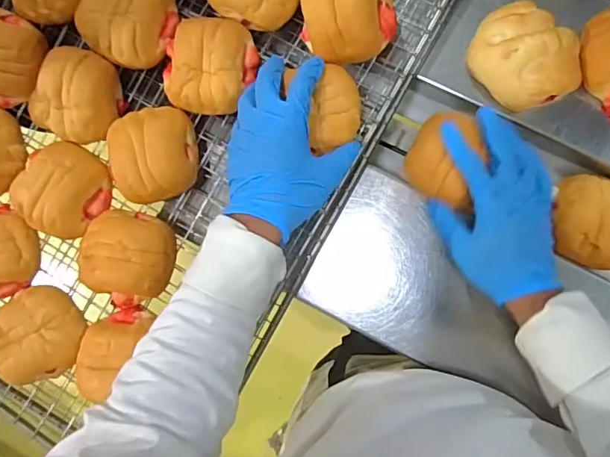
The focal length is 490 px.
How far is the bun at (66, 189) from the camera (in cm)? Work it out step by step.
Endpoints: (95, 155), (28, 224)
Physical size ≈ 9.7 cm
Apparent size = √((95 - 28)² + (224 - 155)²) = 96 px
Distance = focal length × physical size / apparent size = 490 × 9.7 / 96 = 49.5 cm
